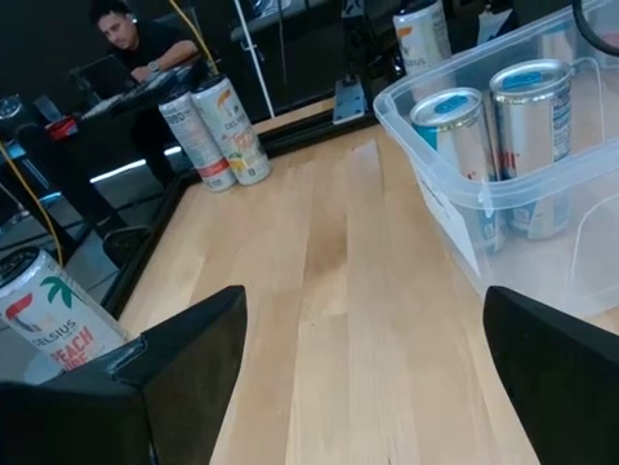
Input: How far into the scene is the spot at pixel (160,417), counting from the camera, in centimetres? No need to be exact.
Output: approximately 6 centimetres
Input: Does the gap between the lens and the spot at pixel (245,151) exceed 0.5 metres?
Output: yep
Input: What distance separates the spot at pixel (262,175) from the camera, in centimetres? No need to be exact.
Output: approximately 64 centimetres
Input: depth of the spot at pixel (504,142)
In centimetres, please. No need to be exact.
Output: approximately 29 centimetres
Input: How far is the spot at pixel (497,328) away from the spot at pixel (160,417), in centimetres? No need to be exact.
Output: approximately 8 centimetres
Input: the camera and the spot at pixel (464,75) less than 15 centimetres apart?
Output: nope
